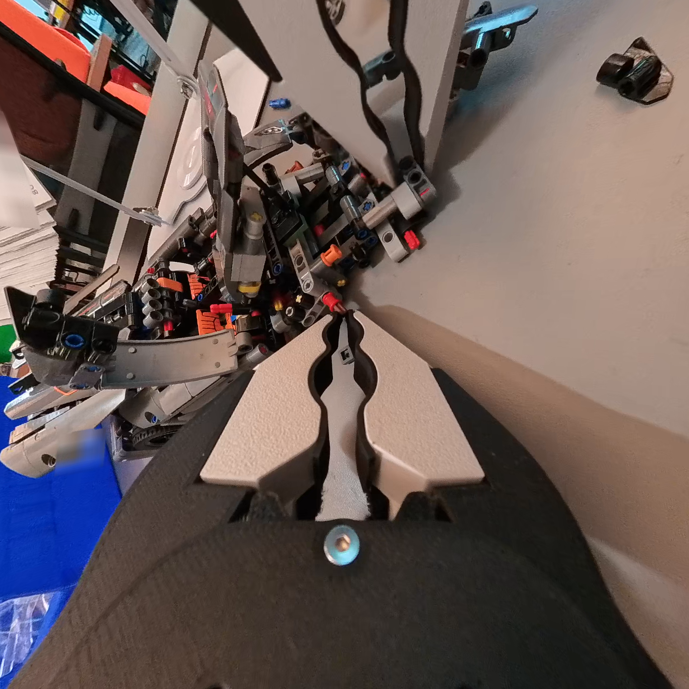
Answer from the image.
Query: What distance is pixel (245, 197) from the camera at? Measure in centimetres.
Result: It's roughly 12.3 centimetres from the lens.
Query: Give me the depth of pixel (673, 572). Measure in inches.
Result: Roughly 3.1 inches.
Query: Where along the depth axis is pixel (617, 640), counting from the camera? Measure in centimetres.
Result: Roughly 4.2 centimetres from the viewpoint.
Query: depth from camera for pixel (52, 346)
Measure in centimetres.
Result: 10.0 centimetres, roughly.
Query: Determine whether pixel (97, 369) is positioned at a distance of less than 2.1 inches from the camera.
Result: no
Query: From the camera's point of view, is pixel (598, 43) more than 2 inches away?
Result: yes
